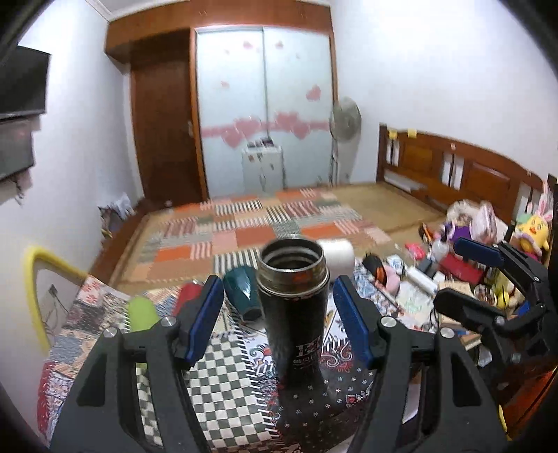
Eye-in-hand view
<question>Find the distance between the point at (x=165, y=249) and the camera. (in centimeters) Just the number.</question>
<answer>90.9</answer>
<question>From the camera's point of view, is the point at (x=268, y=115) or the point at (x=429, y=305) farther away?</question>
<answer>point at (x=268, y=115)</answer>
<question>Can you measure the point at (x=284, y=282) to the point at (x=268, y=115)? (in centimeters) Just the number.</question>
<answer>220.3</answer>
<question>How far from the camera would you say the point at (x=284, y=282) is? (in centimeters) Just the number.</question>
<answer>15.1</answer>
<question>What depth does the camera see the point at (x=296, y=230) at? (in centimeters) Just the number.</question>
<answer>102.4</answer>
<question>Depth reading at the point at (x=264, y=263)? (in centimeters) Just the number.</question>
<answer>15.8</answer>
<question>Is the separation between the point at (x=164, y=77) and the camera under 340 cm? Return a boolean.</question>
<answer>true</answer>
